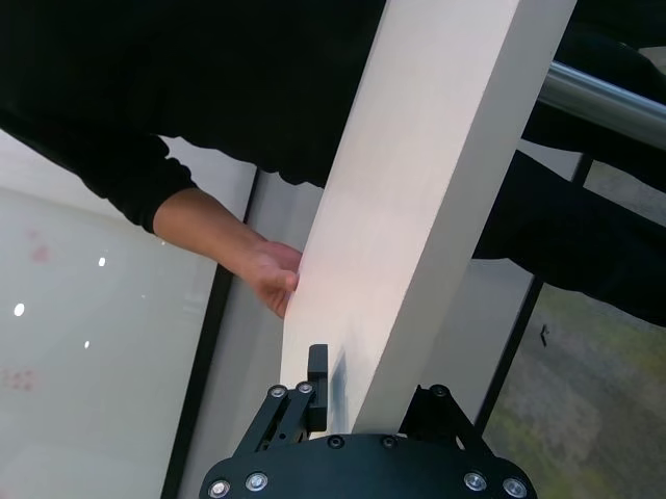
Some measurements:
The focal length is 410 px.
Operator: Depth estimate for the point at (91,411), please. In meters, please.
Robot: 1.31m
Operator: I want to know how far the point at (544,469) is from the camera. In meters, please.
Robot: 1.15m
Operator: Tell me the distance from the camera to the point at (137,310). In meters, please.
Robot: 1.25m
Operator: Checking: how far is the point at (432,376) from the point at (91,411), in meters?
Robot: 1.15m
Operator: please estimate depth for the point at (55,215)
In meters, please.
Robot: 1.16m
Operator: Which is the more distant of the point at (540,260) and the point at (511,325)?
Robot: the point at (511,325)
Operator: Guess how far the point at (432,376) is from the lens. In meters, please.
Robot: 1.44m
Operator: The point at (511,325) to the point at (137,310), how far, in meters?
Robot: 1.25m
